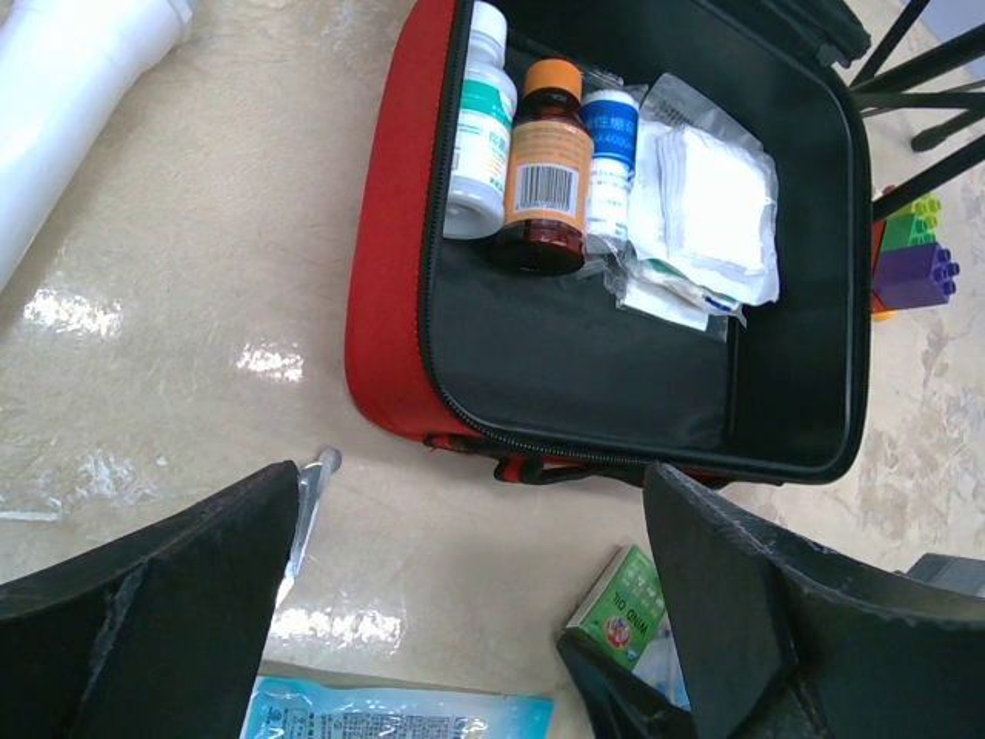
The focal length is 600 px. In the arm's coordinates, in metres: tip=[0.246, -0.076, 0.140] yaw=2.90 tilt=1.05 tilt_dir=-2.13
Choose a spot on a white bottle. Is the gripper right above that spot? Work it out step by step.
White bottle: at (473, 214)
Spot straight below the gripper: (337, 462)
Gap right in the picture ≈ 0.044 m
Gap up in the picture ≈ 0.107 m
Picture right, in the arm's axes = (cos(yaw), sin(yaw)) = (cos(2.90), sin(2.90)) = (-0.971, 0.239)
Picture up, in the arm's axes = (-sin(yaw), cos(yaw)) = (-0.239, -0.971)
Move = gap right × picture right + gap up × picture up = 0.044 × (-0.971, 0.239) + 0.107 × (-0.239, -0.971) = (-0.068, -0.093) m
Goal = tip + move = (0.246, -0.076) + (-0.068, -0.093) = (0.178, -0.169) m
Distance to move = √((-0.068)² + (-0.093)²) = 0.115 m
Lined up (within 0.02 m)? 0.115 ≥ 0.02, so no
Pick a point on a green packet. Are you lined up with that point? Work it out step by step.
Green packet: at (621, 615)
Spot straight below the gripper: (337, 462)
Gap right in the picture ≈ 0.139 m
Gap up in the picture ≈ -0.075 m
Picture right, in the arm's axes = (cos(yaw), sin(yaw)) = (cos(2.90), sin(2.90)) = (-0.971, 0.239)
Picture up, in the arm's axes = (-sin(yaw), cos(yaw)) = (-0.239, -0.971)
Move = gap right × picture right + gap up × picture up = 0.139 × (-0.971, 0.239) + (-0.075) × (-0.239, -0.971) = (-0.117, 0.106) m
Goal = tip + move = (0.246, -0.076) + (-0.117, 0.106) = (0.129, 0.030) m
Distance to move = √((-0.117)² + 0.106²) = 0.158 m
Lined up (within 0.02 m)? 0.158 ≥ 0.02, so no
